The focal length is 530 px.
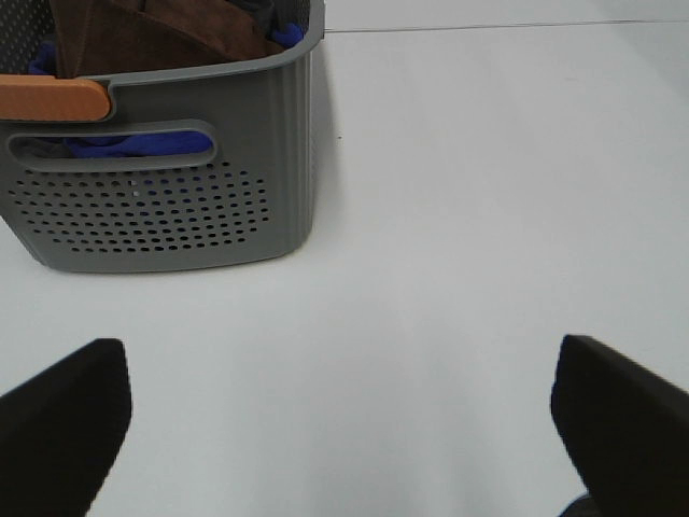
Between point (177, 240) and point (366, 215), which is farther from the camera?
point (366, 215)

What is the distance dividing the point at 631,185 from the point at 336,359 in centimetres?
33.4

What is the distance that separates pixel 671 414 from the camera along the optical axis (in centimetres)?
8.5

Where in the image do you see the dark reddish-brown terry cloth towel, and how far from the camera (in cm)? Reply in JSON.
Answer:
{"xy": [152, 32], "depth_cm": 43.5}

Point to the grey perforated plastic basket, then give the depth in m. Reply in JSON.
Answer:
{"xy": [163, 215], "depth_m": 0.377}

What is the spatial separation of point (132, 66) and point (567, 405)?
436 mm

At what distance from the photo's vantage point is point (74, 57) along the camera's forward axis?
18.07 inches

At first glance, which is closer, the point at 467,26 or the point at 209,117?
the point at 209,117

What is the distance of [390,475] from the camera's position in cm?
34.0

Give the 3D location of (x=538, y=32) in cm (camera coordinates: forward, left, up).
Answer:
(69.0, -25.3, 26.0)

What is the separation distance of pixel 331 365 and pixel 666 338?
0.26 m

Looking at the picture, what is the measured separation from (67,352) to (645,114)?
60.3 cm

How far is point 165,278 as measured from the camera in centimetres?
43.6

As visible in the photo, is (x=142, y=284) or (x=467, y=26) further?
(x=467, y=26)

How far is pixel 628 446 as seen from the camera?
0.10 metres

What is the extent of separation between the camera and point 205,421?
36.1cm

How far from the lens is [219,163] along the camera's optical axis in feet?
1.14

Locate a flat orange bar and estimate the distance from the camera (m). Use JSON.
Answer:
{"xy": [48, 99], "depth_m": 0.286}

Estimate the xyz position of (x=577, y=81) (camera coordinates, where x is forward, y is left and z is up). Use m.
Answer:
(0.622, -0.273, 0.178)

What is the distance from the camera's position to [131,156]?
34.6 cm
